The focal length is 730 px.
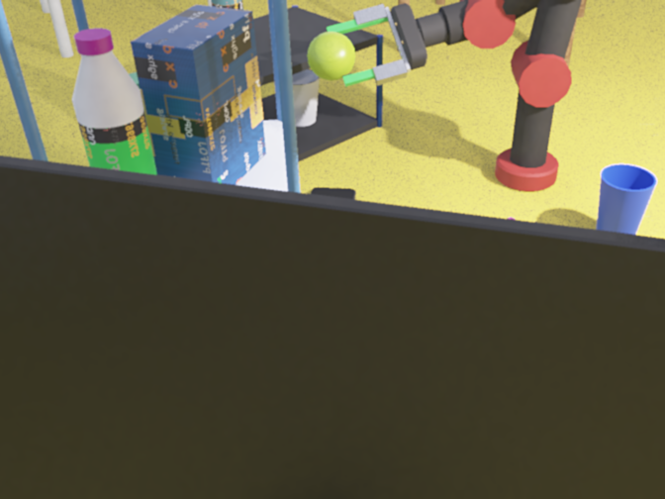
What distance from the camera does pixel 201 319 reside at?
1.069 ft

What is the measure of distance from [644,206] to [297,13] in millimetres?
779

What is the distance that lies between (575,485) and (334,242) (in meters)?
0.158

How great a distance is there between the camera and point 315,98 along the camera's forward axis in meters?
1.394

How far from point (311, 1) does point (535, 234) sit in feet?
6.492

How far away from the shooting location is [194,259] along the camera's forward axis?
30.6 cm

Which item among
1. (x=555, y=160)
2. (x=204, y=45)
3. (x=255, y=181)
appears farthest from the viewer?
(x=555, y=160)

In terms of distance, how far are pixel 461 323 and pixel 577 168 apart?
1082 millimetres

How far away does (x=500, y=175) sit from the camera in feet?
4.067

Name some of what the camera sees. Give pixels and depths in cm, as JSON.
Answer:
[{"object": "bottle", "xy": [110, 108], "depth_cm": 62.8}, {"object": "box", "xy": [202, 94], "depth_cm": 66.7}, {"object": "cup", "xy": [621, 202], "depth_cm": 102.5}]

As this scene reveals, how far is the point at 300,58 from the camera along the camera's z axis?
1.252m

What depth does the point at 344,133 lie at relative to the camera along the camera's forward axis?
1.389m

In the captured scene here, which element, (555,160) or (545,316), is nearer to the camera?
(545,316)

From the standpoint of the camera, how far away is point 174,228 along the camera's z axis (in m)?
0.298

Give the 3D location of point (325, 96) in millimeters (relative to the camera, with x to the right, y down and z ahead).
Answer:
(-16, -321, 1527)

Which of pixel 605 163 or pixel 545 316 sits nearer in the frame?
pixel 545 316

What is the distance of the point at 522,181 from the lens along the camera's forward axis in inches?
47.71

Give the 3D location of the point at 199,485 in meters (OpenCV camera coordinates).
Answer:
(-0.074, 0.131, 0.405)
